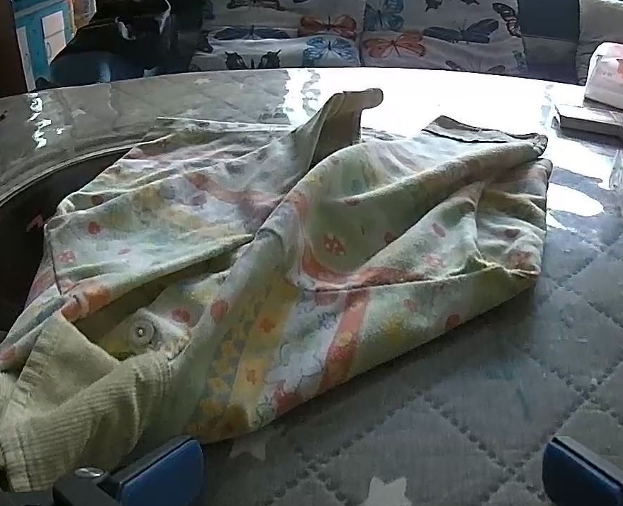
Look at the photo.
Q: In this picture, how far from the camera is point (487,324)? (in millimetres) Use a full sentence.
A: In camera coordinates, point (487,324) has a depth of 278 mm.
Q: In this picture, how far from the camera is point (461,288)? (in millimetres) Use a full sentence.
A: In camera coordinates, point (461,288) has a depth of 275 mm.
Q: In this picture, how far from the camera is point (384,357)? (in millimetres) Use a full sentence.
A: In camera coordinates, point (384,357) has a depth of 257 mm.
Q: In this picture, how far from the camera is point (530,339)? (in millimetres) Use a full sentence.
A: In camera coordinates, point (530,339) has a depth of 265 mm.
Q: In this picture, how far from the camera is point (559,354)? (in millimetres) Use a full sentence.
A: In camera coordinates, point (559,354) has a depth of 254 mm.
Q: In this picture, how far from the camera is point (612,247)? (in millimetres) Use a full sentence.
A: In camera coordinates, point (612,247) has a depth of 330 mm.
